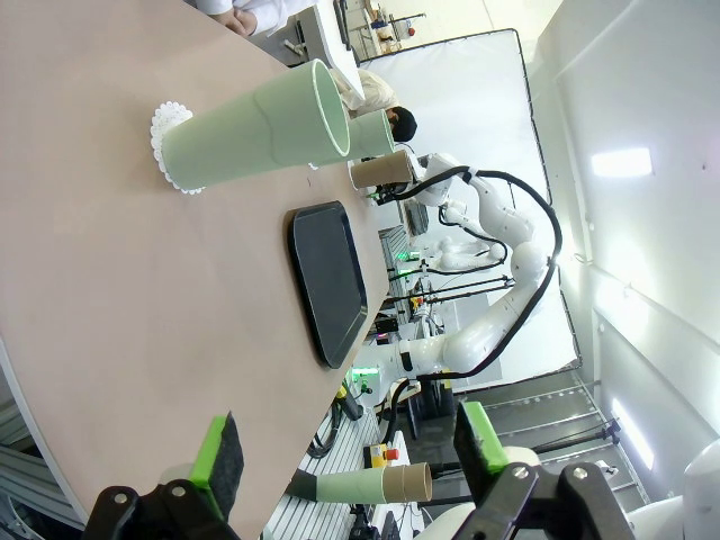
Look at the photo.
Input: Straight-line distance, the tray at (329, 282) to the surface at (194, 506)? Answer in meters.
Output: Roughly 0.68 m
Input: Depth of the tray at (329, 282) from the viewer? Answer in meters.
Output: Roughly 0.76 m
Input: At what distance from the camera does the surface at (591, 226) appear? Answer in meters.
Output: Roughly 3.66 m
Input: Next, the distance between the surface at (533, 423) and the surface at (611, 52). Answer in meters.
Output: Roughly 3.66 m
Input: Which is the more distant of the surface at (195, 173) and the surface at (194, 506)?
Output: The surface at (195, 173)
